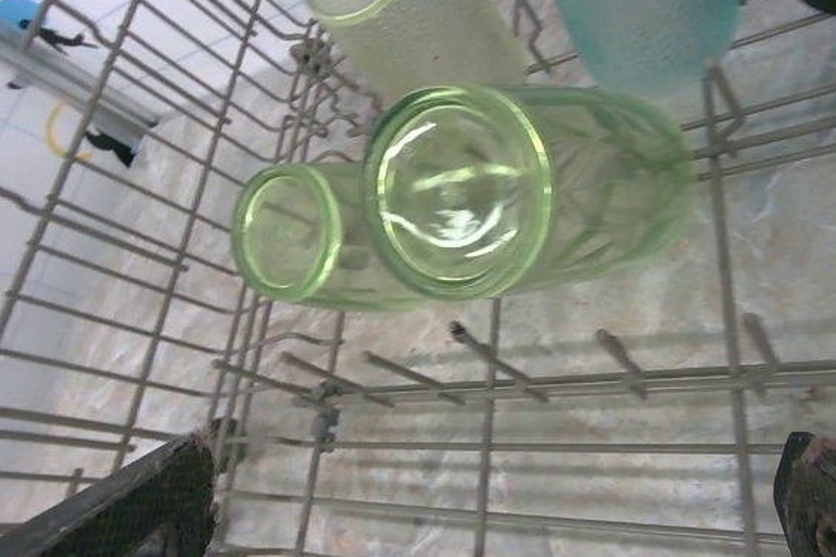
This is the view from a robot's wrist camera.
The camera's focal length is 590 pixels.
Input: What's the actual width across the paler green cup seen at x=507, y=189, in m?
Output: 0.056 meters.
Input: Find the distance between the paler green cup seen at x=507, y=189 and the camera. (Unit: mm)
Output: 152 millimeters.
